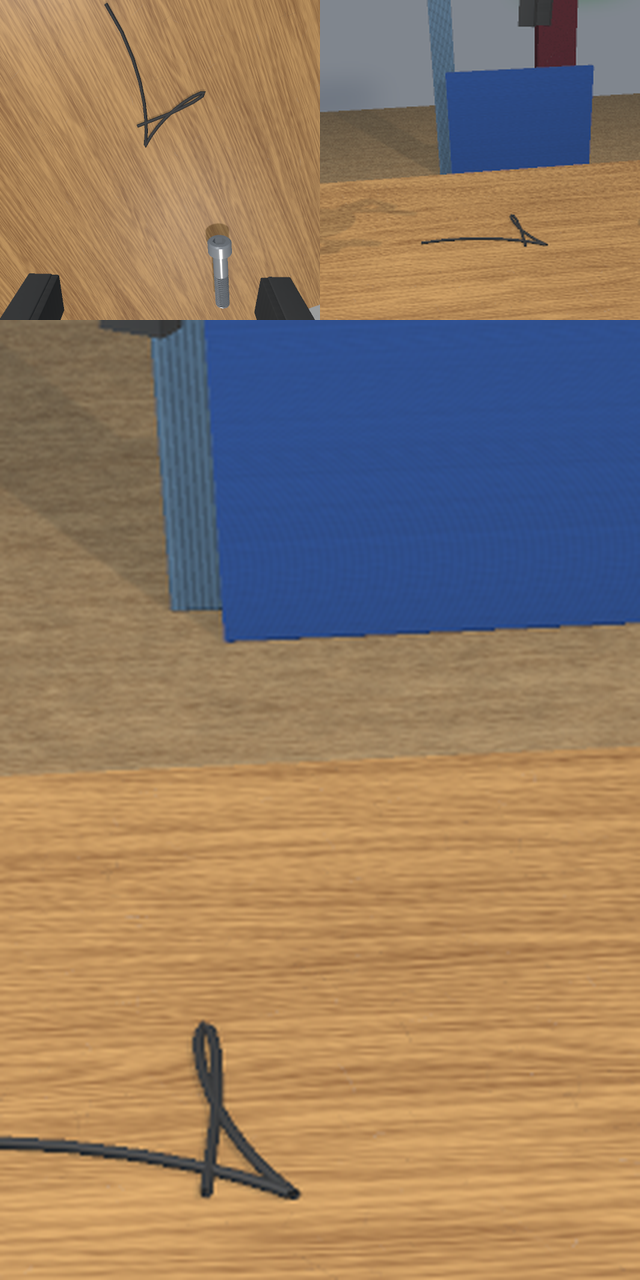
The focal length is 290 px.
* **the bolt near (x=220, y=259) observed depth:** 37.4 centimeters
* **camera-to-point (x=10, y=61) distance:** 32.7 centimeters
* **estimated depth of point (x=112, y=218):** 38.6 centimeters
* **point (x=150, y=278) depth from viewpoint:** 41.6 centimeters
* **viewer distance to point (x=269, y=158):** 35.5 centimeters
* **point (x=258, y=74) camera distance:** 32.5 centimeters
